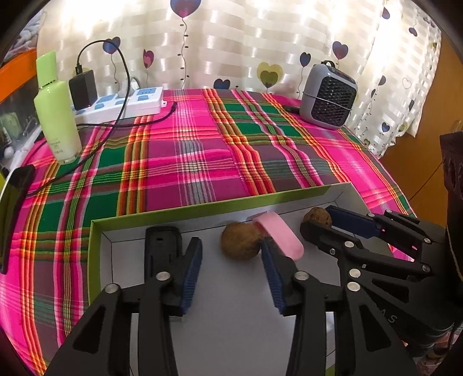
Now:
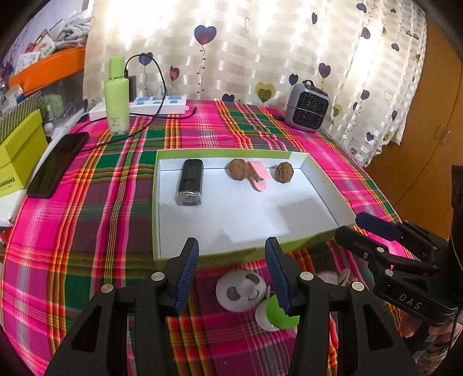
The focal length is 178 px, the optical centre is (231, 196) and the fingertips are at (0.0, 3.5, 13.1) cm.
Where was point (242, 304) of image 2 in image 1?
out of view
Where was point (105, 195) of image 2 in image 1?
[51, 284]
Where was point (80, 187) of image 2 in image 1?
[27, 265]
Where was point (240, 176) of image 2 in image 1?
[242, 255]
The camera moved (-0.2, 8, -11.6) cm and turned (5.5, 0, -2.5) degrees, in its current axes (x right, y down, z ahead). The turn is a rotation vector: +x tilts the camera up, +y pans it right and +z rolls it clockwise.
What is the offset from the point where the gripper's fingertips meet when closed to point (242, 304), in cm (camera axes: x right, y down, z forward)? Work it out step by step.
In image 1: out of view, so can't triangulate
Estimated depth ≈ 12.3 cm
Right of the camera ≈ 0.9 cm
Down from the camera ≈ 8.6 cm
Offset = (right, down, depth) - fingertips = (0.9, 8.6, 12.3) - (0.0, 3.5, 13.1) = (0.9, 5.1, -0.8) cm
Between the fingers? no
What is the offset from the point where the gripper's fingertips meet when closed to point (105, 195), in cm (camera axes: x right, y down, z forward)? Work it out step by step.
In image 1: (51, 284)
Lens distortion: too large to triangulate
Estimated depth ≈ 18.7 cm
Right of the camera ≈ -16.0 cm
Down from the camera ≈ -0.2 cm
Offset = (right, down, depth) - fingertips = (-16.0, -0.2, 18.7) - (0.0, 3.5, 13.1) = (-16.0, -3.7, 5.6) cm
Between the fingers? no
